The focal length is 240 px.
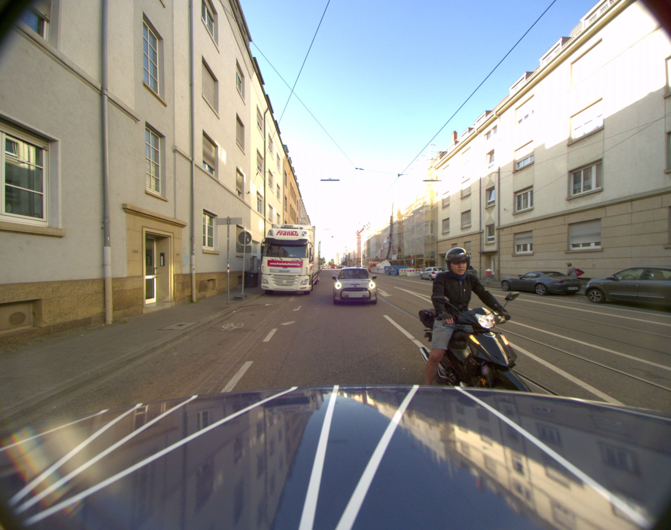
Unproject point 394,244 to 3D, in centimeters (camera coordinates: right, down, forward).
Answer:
(1083, -428, 4459)

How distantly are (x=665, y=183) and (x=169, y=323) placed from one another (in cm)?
1990

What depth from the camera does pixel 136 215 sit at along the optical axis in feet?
20.9

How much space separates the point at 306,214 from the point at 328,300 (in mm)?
53051

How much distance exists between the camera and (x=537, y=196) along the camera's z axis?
16455mm

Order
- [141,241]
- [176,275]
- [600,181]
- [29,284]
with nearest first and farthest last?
1. [29,284]
2. [141,241]
3. [176,275]
4. [600,181]

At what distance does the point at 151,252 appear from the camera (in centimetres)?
771

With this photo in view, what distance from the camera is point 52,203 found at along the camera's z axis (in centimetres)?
453

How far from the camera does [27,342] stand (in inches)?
162

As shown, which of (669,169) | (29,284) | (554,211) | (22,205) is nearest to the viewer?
(29,284)

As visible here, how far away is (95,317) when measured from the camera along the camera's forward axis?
17.6ft

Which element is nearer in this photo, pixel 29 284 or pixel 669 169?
pixel 29 284

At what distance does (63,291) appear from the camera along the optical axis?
15.4 ft

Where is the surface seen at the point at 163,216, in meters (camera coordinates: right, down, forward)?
(-5.67, -1.68, 7.73)

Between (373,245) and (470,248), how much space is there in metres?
40.6

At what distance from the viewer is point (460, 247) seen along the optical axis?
25.9 m

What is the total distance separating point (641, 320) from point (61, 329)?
1493cm

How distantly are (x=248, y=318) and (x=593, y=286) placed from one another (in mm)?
13535

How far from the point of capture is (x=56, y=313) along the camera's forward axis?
4575 millimetres

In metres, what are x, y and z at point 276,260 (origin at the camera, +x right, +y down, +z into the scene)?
(-2.92, -0.35, 11.45)

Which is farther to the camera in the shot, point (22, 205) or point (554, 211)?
point (554, 211)

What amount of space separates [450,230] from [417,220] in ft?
19.5

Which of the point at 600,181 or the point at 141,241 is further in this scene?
the point at 600,181
